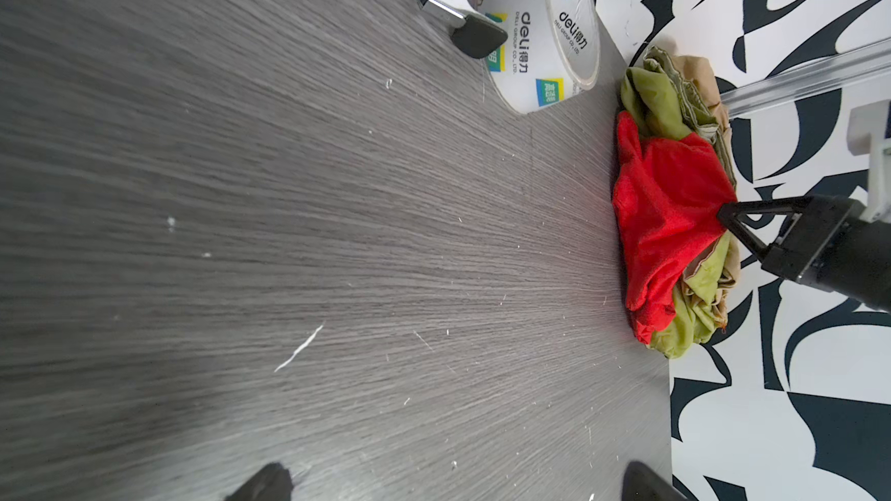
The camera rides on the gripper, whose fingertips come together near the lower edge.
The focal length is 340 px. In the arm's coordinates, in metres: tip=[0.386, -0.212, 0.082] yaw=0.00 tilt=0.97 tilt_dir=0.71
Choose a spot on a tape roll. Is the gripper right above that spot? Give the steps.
Tape roll: pixel (532, 65)
Going straight down, the gripper lands at: (322, 438)
Error right in the image ≈ 0.117 m
Error up in the image ≈ 0.199 m
Image right, in the arm's axes = (cos(yaw), sin(yaw)) = (cos(0.00), sin(0.00)) = (1.000, 0.000)
Image up, in the arm's axes = (-sin(yaw), cos(yaw)) = (0.000, 1.000)
Move = error right × image right + error up × image up = 0.117 × (1.000, 0.000) + 0.199 × (0.000, 1.000) = (0.117, 0.199) m
Target = tip + move = (0.386, -0.212) + (0.117, 0.199) = (0.503, -0.013) m
Distance to move = √(0.117² + 0.199²) = 0.231 m
Lined up (within 0.02 m)? 0.231 ≥ 0.02, so no
